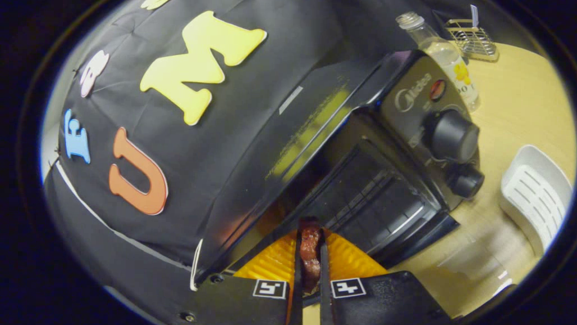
Where along the depth axis is the spot at pixel (163, 187), counting from the camera (cm)?
Answer:
50.7
Give me the range from the camera to the spot at pixel (233, 148). Give it in cm.
Answer:
48.1
I want to know how far the spot at pixel (243, 46) is from the camera. Give it in cm.
Answer:
38.5
